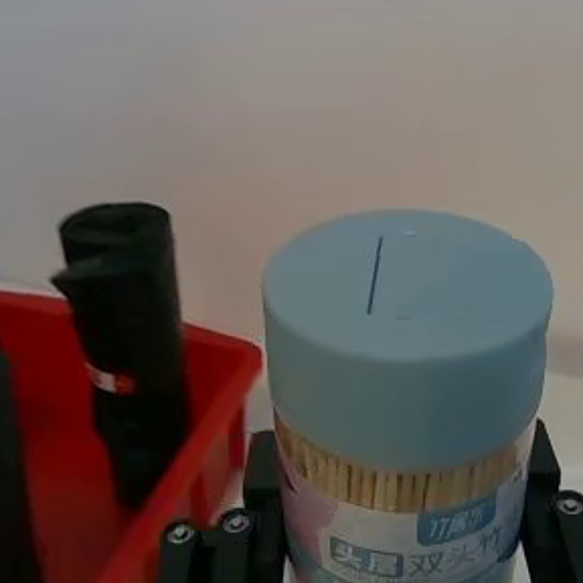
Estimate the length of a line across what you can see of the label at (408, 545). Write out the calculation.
Actual span ≈ 3.8 cm
Edges: (289, 544), (514, 546)
Apparent span = √((514 − 289)² + (546 − 544)²) = 225 px
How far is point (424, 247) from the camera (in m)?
0.130
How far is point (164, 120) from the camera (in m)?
0.487
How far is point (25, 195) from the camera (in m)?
0.545
